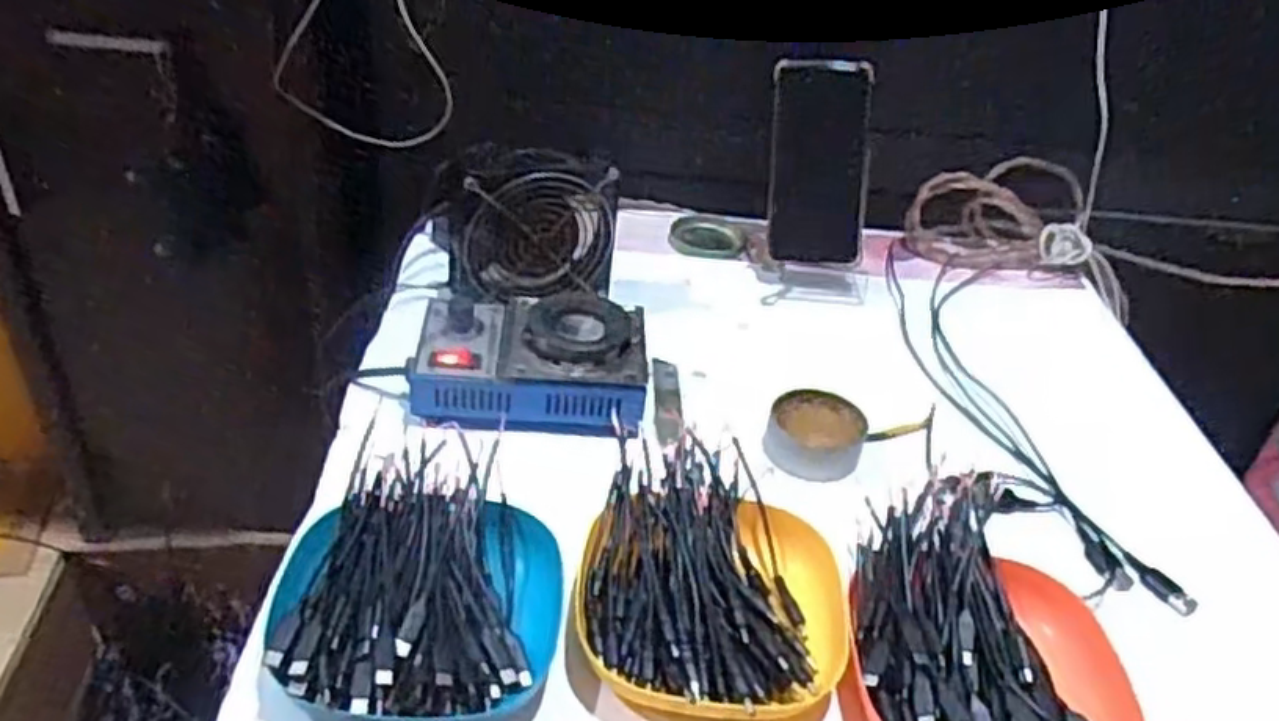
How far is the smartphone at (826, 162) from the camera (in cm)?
82.2
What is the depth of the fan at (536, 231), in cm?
73.8
